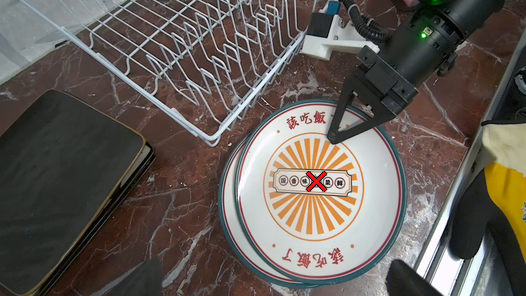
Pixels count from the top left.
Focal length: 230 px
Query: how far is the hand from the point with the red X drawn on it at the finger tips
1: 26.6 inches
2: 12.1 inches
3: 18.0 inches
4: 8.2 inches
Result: 4: 8.2 inches
